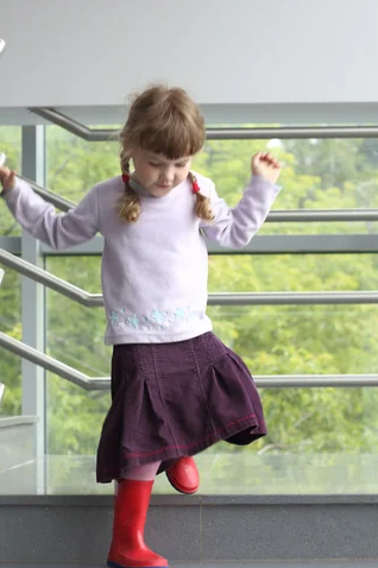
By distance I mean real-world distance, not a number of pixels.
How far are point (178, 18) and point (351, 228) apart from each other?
4.15ft

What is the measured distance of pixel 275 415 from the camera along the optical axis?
3.54m

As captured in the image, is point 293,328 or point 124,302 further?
point 293,328

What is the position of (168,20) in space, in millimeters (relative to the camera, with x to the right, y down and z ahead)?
(-51, -645, 2539)

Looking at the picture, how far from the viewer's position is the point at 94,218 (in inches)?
78.8

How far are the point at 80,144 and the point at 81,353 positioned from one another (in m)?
0.73

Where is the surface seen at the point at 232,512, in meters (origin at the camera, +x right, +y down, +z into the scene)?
(0.08, 0.43, 1.95)

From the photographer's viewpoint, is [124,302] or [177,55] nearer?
[124,302]

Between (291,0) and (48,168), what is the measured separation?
53.3 inches

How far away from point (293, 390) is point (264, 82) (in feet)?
4.35

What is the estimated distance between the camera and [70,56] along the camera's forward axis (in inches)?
100

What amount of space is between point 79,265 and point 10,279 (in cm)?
24

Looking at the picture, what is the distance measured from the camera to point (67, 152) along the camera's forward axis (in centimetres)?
362

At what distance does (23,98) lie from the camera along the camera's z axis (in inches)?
99.6

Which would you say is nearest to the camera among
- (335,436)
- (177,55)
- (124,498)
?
(124,498)

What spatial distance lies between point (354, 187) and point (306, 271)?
1.16 feet

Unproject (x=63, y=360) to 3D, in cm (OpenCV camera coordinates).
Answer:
(-44, 27, 360)

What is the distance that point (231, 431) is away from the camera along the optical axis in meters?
1.93

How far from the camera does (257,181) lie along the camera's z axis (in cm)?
199

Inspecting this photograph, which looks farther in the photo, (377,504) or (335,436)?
(335,436)

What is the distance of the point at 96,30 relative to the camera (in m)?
2.55

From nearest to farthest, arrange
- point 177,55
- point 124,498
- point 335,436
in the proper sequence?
point 124,498 → point 177,55 → point 335,436

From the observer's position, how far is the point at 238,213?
2.03 m
